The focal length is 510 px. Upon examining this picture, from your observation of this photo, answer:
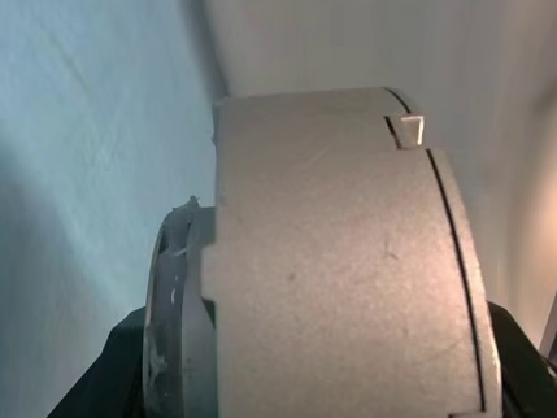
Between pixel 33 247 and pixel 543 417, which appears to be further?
pixel 33 247

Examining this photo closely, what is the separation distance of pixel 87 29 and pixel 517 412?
23.2 cm

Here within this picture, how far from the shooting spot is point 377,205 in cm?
6.8

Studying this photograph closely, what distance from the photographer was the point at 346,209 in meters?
0.068

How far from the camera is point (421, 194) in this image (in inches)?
2.74

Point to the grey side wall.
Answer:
(391, 13)

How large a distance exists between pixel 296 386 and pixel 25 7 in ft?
0.598

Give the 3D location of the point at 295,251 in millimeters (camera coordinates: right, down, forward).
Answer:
(2, 5, 64)

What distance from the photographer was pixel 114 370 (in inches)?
2.71

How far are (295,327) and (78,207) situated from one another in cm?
16.5

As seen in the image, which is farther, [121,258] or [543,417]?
[121,258]

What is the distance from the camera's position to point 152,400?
0.210ft

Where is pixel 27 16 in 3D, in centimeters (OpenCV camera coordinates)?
(-9.1, -7.1, 18.4)

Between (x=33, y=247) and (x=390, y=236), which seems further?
(x=33, y=247)

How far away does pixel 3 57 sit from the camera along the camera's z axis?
0.166 m

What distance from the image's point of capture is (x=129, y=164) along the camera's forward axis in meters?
0.259

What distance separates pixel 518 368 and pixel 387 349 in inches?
0.91

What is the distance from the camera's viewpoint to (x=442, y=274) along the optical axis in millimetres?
64
